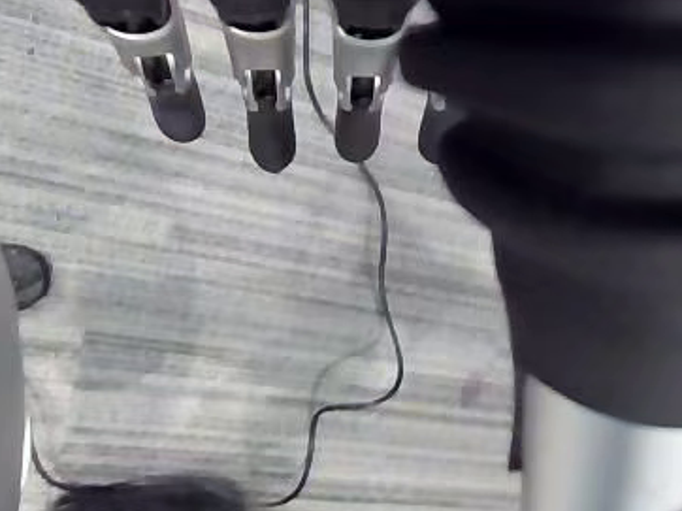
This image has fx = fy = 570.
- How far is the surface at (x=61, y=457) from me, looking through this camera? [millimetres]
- 563 millimetres
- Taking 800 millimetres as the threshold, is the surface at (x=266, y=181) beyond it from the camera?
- No
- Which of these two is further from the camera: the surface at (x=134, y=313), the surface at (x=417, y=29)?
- The surface at (x=134, y=313)
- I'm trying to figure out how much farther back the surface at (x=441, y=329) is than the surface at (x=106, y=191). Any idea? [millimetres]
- 139 millimetres
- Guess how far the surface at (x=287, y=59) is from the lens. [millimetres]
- 158 millimetres
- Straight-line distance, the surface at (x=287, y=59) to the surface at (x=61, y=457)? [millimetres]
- 539 millimetres
